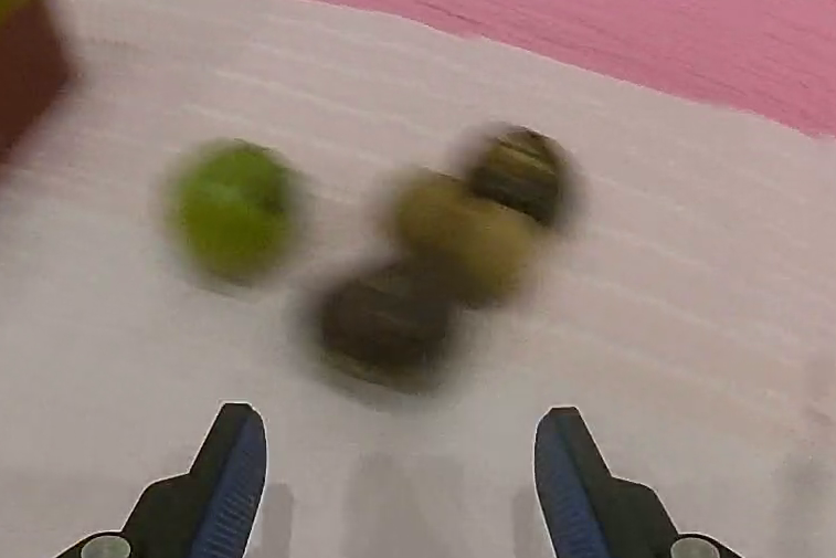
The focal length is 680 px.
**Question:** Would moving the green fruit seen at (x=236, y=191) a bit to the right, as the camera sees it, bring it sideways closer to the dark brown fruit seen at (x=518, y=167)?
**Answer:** yes

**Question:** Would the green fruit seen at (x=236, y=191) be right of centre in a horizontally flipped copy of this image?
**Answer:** yes

